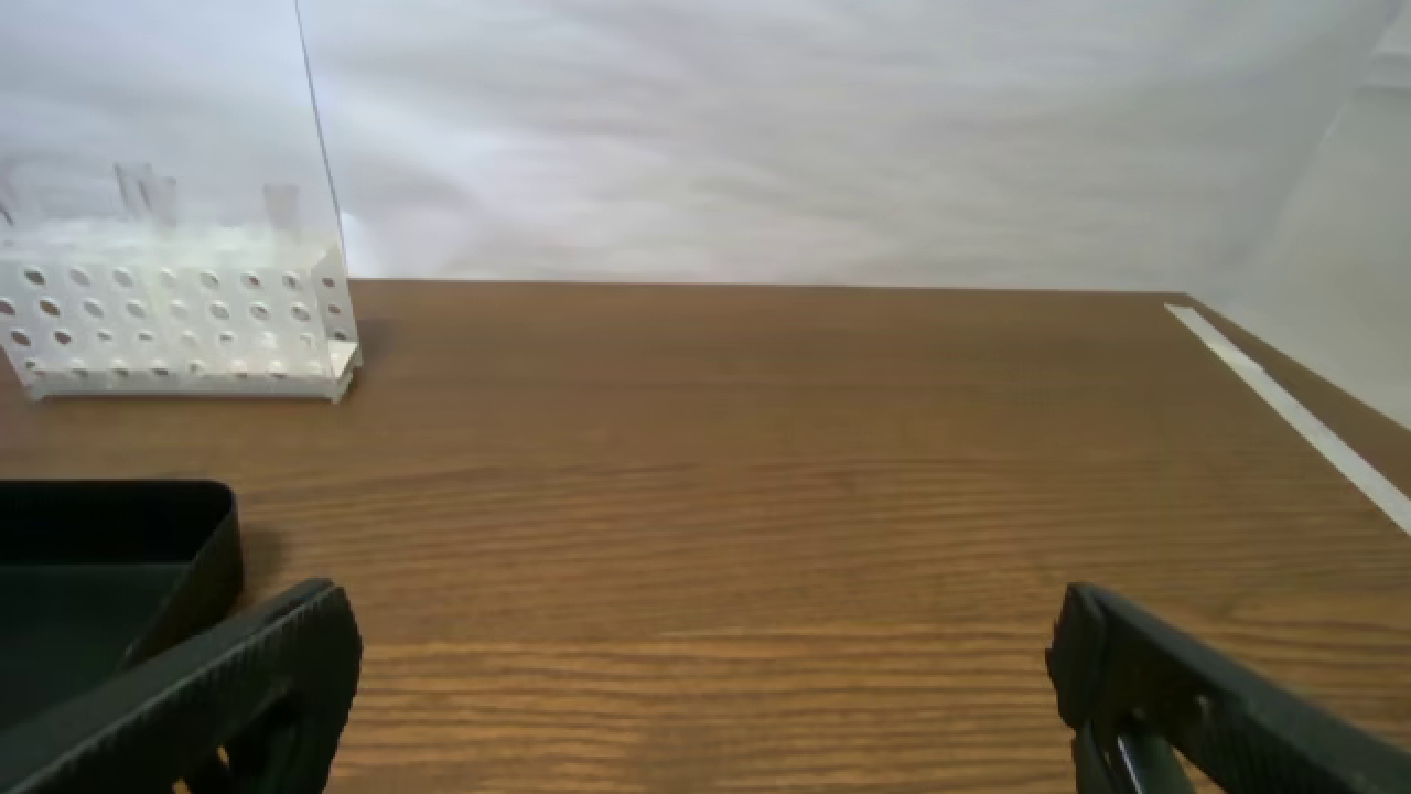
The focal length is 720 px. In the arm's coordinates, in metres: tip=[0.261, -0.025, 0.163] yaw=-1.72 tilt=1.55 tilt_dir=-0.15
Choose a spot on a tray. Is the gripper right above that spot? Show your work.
Tray: pixel (111, 561)
Going straight down, the gripper lands: below the picture
Gap right in the picture ≈ -0.259 m
Gap up in the picture ≈ 0.166 m
Picture right, in the arm's axes = (cos(yaw), sin(yaw)) = (cos(-1.72), sin(-1.72)) = (-0.149, -0.989)
Picture up, in the arm's axes = (-sin(yaw), cos(yaw)) = (0.989, -0.149)
Move = gap right · picture right + gap up · picture up = -0.259 · (-0.149, -0.989) + 0.166 · (0.989, -0.149) = (0.203, 0.231) m
Target = tip + move = (0.261, -0.025) + (0.203, 0.231) = (0.464, 0.206) m
Distance to move = √(0.203² + 0.231²) = 0.308 m
Lined up (within 0.02 m)? 0.308 ≥ 0.02, so no
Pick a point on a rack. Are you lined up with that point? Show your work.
Rack: pixel (179, 329)
Going straight down, the gripper lands: below the picture
Gap right in the picture ≈ -0.305 m
Gap up in the picture ≈ 0.307 m
Picture right, in the arm's axes = (cos(yaw), sin(yaw)) = (cos(-1.72), sin(-1.72)) = (-0.149, -0.989)
Picture up, in the arm's axes = (-sin(yaw), cos(yaw)) = (0.989, -0.149)
Move = gap right · picture right + gap up · picture up = -0.305 · (-0.149, -0.989) + 0.307 · (0.989, -0.149) = (0.349, 0.256) m
Target = tip + move = (0.261, -0.025) + (0.349, 0.256) = (0.610, 0.231) m
Distance to move = √(0.349² + 0.256²) = 0.433 m
Lined up (within 0.02 m)? 0.433 ≥ 0.02, so no
